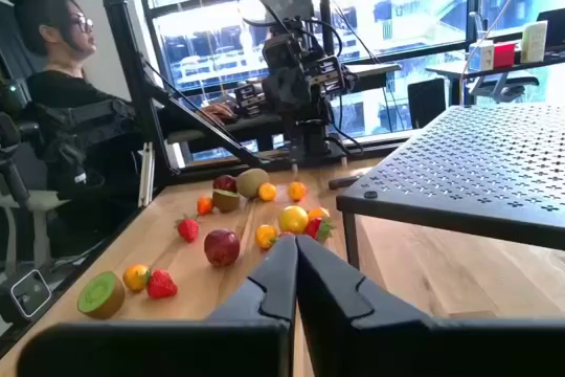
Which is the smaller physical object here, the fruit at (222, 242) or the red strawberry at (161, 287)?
red strawberry
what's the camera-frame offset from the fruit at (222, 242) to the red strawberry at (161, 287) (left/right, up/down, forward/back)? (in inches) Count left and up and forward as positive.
[2.6, -1.9, -1.4]
